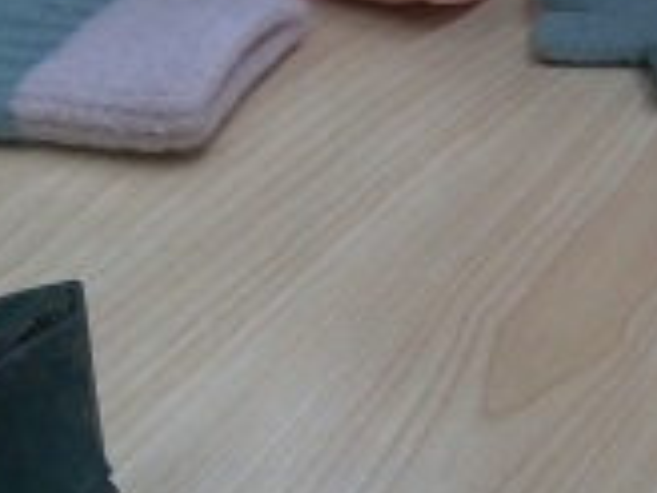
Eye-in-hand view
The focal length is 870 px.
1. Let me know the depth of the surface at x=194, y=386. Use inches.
6.6 in
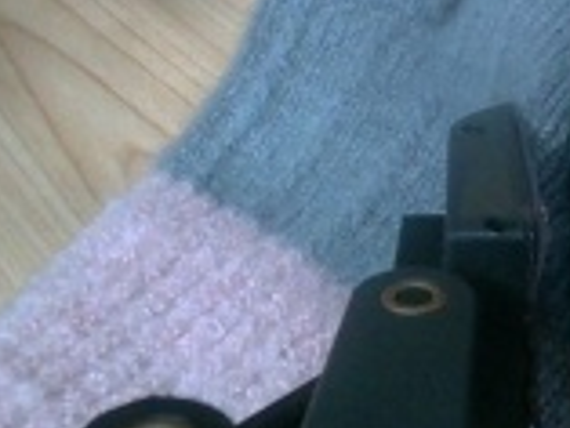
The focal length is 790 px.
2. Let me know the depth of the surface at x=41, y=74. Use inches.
7.0 in
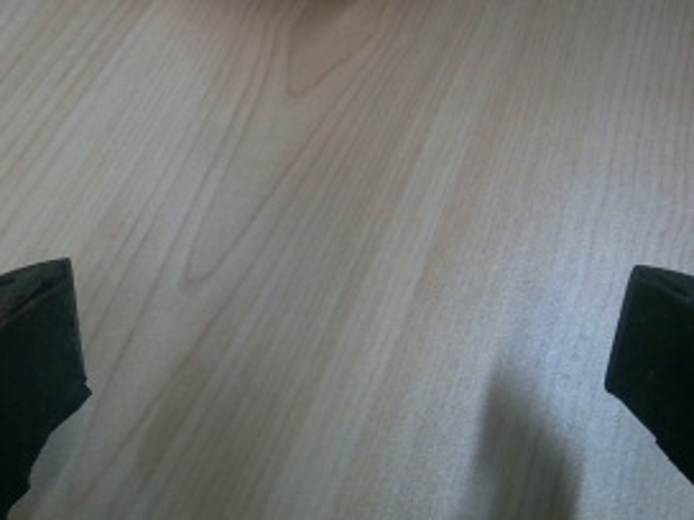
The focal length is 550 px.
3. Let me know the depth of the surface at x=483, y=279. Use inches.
4.9 in
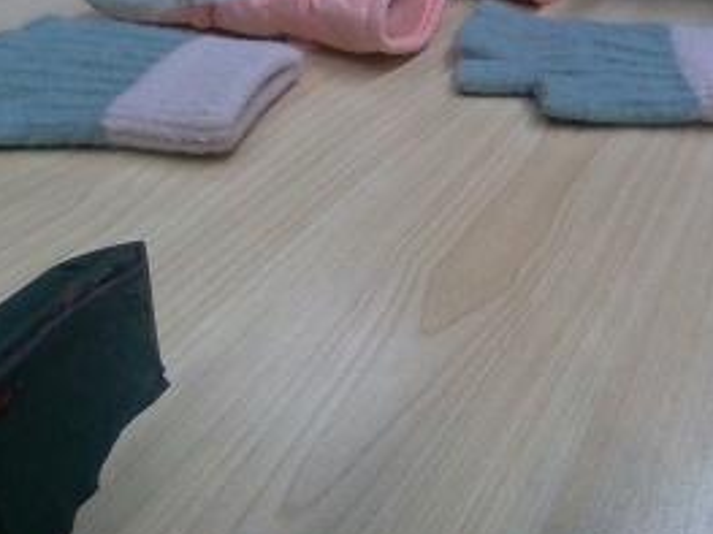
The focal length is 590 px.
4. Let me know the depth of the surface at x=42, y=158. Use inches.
8.9 in
